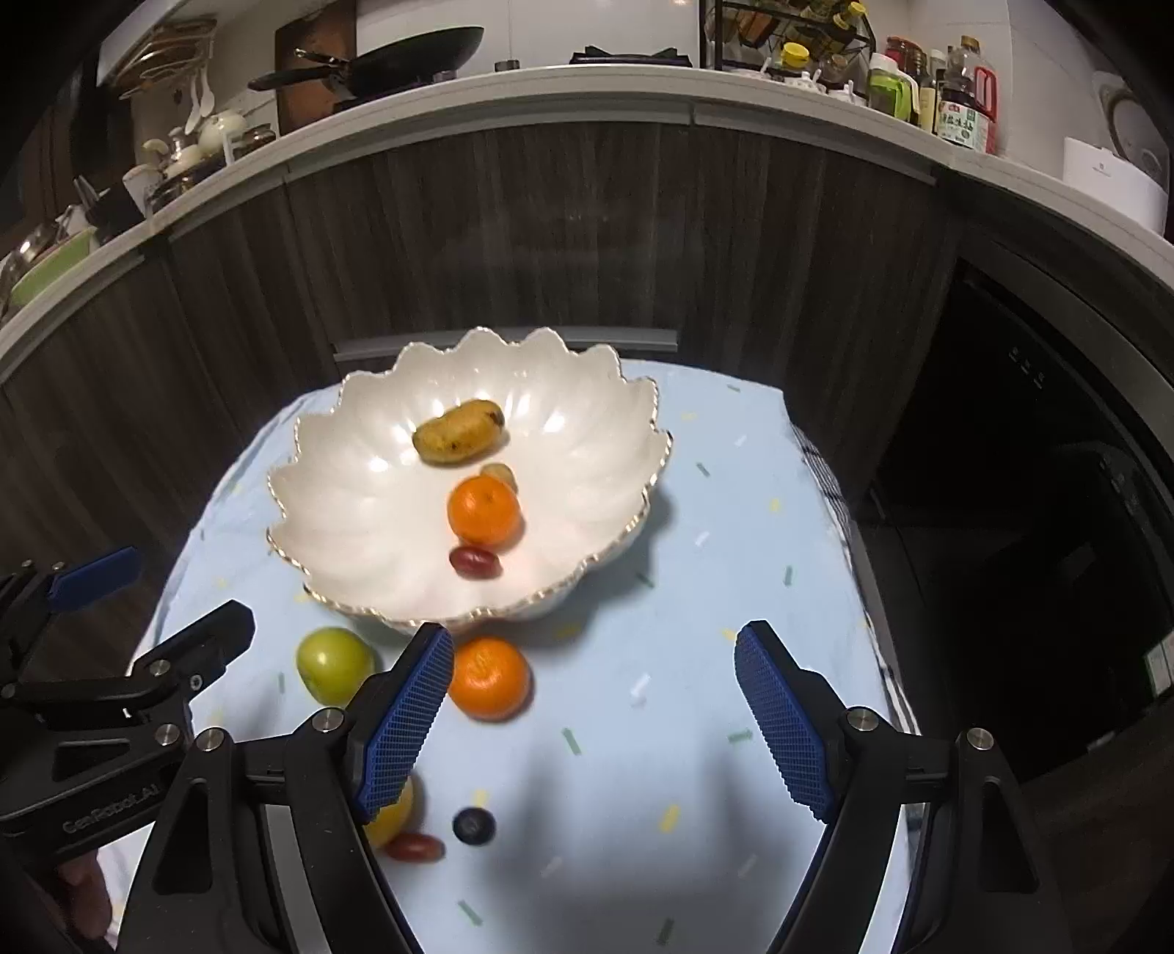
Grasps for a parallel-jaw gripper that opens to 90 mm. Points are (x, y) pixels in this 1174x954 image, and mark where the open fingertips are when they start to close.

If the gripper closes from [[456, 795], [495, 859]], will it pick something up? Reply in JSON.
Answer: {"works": true}

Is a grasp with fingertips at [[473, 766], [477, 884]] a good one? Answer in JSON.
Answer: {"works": true}

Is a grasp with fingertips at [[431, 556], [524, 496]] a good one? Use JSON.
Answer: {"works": true}

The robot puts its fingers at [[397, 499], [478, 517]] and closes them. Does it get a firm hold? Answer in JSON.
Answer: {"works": false, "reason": "finger_hits_object"}

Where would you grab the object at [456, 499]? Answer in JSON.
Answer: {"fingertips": [[440, 524], [525, 548]]}

